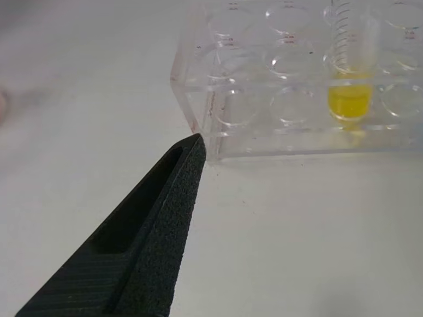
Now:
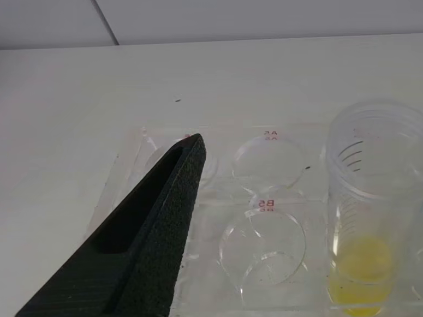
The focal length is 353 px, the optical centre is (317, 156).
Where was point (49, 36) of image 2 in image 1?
out of view
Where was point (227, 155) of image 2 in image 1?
[249, 43]
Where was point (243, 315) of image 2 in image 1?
[272, 135]
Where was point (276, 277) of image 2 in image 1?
[293, 114]
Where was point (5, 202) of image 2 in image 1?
[82, 76]
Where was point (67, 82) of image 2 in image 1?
out of view
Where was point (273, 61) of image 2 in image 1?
out of view
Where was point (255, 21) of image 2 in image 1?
out of view
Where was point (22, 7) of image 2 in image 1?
out of view
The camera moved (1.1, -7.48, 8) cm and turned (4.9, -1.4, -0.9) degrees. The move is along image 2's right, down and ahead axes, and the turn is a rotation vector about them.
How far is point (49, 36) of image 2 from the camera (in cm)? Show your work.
Match in image 1: out of view, so can't triangulate
Estimated depth ≈ 32.1 cm
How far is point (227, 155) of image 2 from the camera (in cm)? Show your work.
Match in image 1: (249, 43)
Lens distortion: small
Without the rotation = (249, 43) rotated by (-4.9, 1.4, 0.9) degrees = (261, 75)
Parallax in y = 75 − 155 = -80 px
Pixels from centre = 75 − 156 = -81 px
Depth = (focal length × move down − pixels from centre × move ahead) / parallax = (353 × (-7.48) − (-81) × 8) / (-80) = (-2640.44 − (-648)) / (-80) = -1992.44 / (-80) = 24.9 cm
